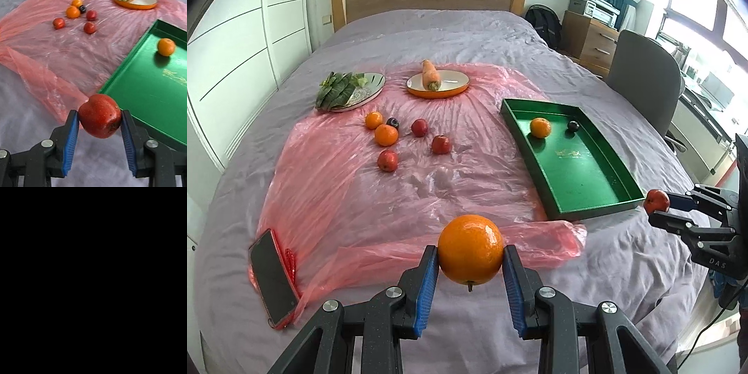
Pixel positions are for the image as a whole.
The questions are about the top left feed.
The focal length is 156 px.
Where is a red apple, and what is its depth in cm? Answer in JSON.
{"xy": [100, 119], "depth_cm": 10.5}
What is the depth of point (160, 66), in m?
0.33
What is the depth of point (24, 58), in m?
0.33
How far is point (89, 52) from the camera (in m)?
0.34
